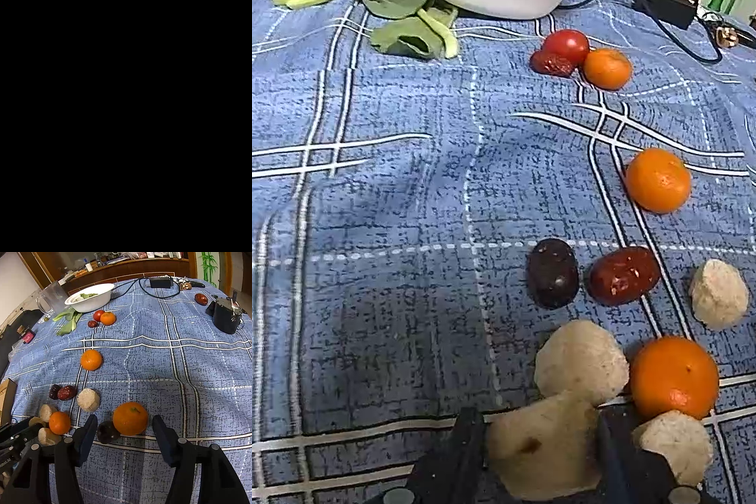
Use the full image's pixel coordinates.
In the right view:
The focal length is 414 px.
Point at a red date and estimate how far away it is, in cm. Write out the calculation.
Location: (624, 276)
Edges: (613, 252), (633, 301)
Apparent span = sqrt((633 - 613)^2 + (301 - 252)^2) = 53 px
True span: about 2.1 cm
Depth = focal length * true span / apparent span = 414 * 2.1 / 53 = 16.4 cm
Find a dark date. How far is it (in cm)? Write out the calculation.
Location: (551, 271)
Edges: (553, 238), (553, 309)
Apparent span = 309 - 238 = 71 px
True span: about 2.7 cm
Depth = focal length * true span / apparent span = 414 * 2.7 / 71 = 15.7 cm
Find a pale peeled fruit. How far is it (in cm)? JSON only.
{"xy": [543, 454], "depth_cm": 10.6}
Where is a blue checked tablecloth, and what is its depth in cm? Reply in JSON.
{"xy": [382, 234], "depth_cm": 15.5}
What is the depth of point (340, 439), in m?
0.116
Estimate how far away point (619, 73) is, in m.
0.241
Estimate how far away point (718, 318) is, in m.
0.167
